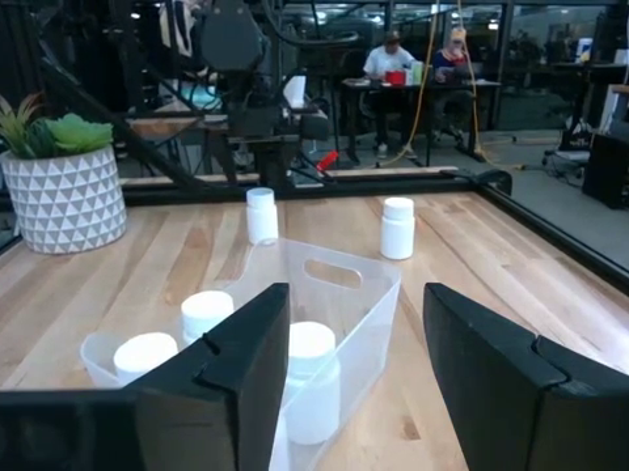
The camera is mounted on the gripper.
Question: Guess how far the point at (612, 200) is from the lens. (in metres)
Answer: 2.917

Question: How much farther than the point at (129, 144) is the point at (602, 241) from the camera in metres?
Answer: 1.710

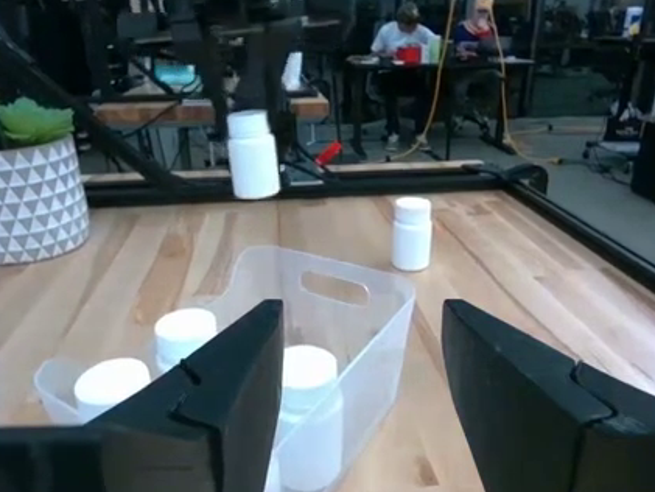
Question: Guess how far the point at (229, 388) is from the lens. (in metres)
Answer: 0.067

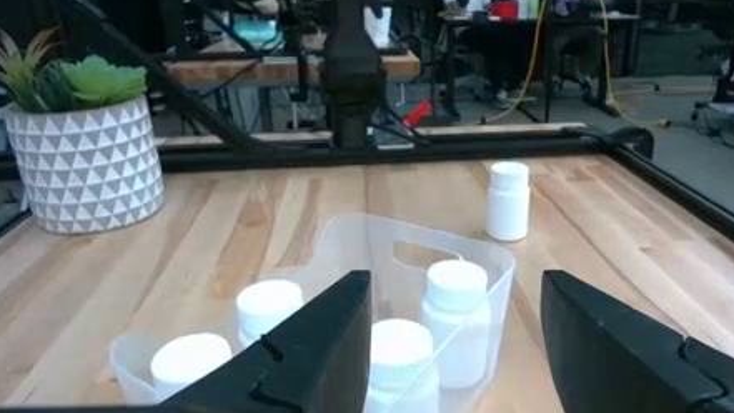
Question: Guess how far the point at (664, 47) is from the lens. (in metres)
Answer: 4.208

